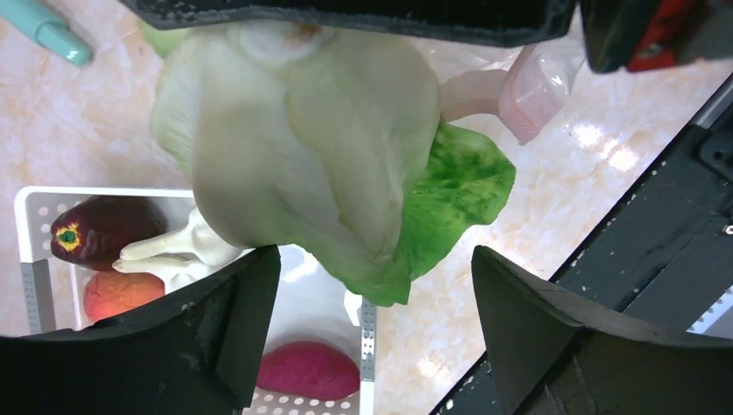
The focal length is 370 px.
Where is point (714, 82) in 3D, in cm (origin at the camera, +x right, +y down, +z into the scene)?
(27.9, -10.2, 30.1)

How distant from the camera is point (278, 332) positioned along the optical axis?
38.4 centimetres

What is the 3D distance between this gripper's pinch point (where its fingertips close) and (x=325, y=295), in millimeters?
236

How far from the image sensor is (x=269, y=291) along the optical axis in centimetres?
13.6

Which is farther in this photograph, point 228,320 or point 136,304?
point 136,304

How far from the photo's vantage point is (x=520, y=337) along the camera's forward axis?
9.8 centimetres

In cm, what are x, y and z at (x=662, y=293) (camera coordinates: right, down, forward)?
(25.5, 7.6, 32.5)

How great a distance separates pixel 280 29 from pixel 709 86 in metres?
0.38

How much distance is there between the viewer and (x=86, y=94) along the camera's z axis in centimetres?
36.8

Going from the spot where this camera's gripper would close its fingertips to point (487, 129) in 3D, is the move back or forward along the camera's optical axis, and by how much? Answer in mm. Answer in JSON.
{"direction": "forward", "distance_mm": 179}

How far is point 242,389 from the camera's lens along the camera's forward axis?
0.359 ft

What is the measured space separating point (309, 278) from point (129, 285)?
16.4cm

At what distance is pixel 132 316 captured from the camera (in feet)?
0.26

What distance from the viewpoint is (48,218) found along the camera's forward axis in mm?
313

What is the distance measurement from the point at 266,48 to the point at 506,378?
10.9 cm

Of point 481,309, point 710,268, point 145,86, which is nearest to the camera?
point 481,309

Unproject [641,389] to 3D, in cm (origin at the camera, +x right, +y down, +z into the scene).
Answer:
(4.0, 2.7, 5.5)

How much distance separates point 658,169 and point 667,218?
44mm

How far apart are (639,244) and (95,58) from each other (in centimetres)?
53.7

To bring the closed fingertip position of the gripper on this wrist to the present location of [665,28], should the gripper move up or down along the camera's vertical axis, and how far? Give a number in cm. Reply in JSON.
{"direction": "up", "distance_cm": 3.8}

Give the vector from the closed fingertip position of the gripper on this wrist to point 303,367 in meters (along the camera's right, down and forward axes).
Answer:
(-0.062, 0.126, 0.188)

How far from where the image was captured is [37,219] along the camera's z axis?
0.30 m

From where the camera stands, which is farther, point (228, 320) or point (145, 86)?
point (145, 86)

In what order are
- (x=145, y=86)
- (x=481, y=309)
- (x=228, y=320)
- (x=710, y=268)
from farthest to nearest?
(x=145, y=86), (x=710, y=268), (x=481, y=309), (x=228, y=320)

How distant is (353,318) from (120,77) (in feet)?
1.08

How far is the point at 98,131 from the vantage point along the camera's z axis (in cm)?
37.3

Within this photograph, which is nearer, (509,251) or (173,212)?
(509,251)
